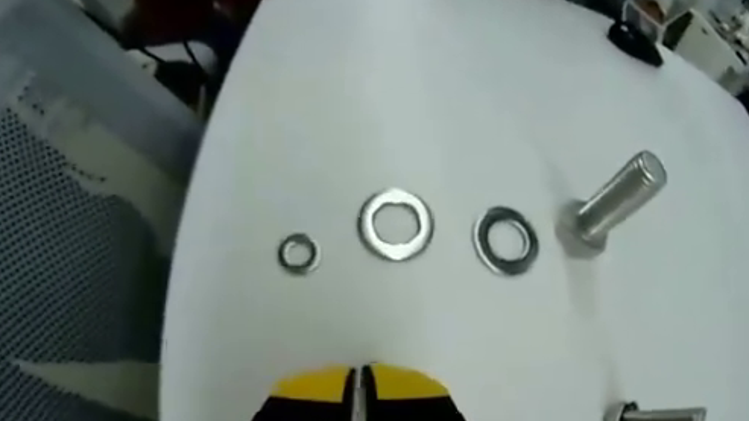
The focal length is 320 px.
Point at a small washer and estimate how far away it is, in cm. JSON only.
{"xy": [297, 251], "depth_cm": 14.7}
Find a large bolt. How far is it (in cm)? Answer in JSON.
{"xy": [613, 201], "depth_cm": 10.9}
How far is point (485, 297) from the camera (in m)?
0.134
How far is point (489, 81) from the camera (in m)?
0.199
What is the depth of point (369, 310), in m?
0.134
